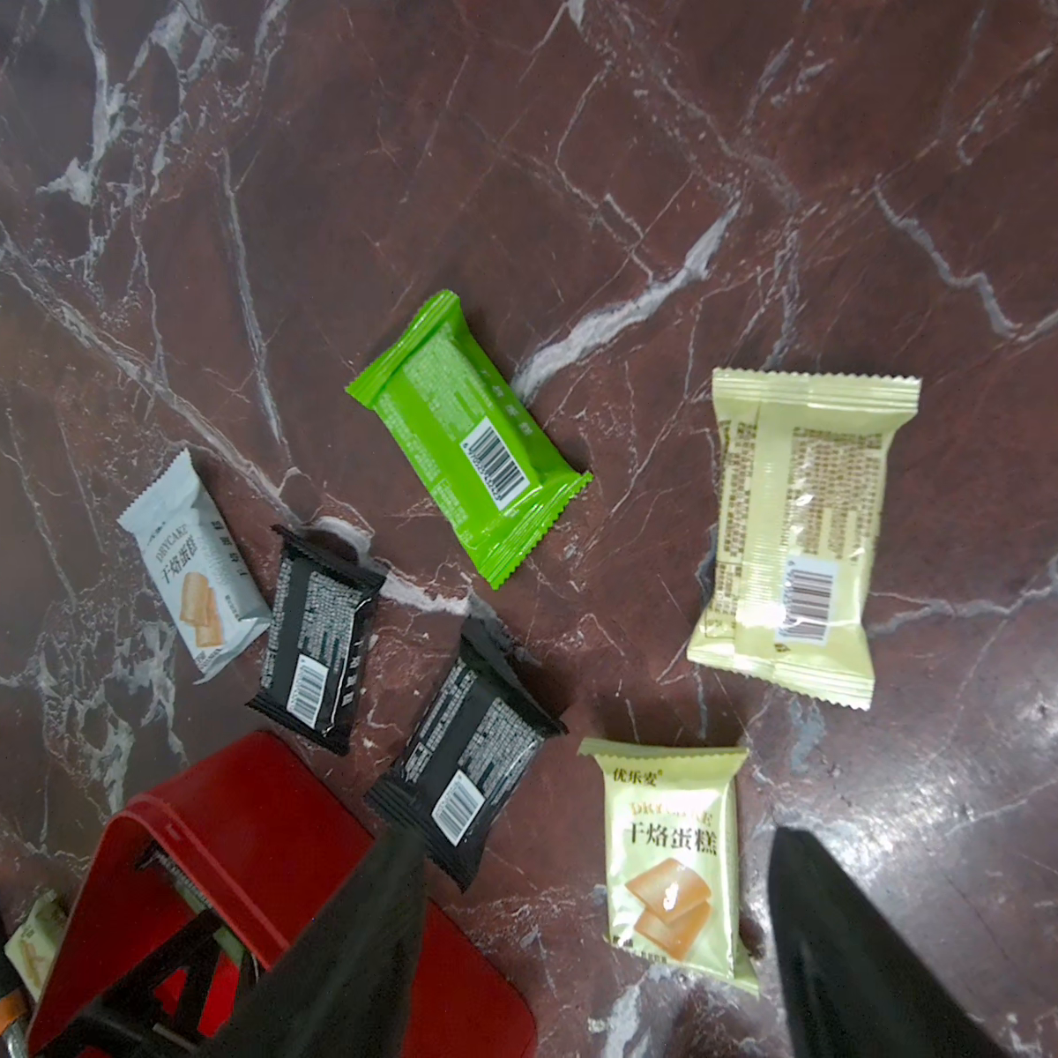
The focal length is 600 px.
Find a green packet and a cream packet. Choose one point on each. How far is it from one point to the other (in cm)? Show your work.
Green packet: at (498, 479), depth ~ 20.2 cm
Cream packet: at (192, 560), depth ~ 26.1 cm
Offset across the image ~ 14.6 cm
Depth offset = 26.1 - 20.2 = 5.9 cm
Straight-line distance = sqrt(offset across the image**2 + depth offset**2) = sqrt(14.6**2 + 5.9**2) = 15.7 cm
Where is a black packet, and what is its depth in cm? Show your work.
Pixel: (328, 592)
Edges: (291, 729), (329, 551)
Apparent span = sqrt((329 - 291)**2 + (729 - 551)**2) = 182 px
Physical span ~ 7.9 cm
Distance = focal length * physical span / apparent span = 600 * 7.9 / 182 = 26.0 cm
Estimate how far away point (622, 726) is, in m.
0.214
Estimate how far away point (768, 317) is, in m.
0.179
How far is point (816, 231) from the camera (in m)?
0.171
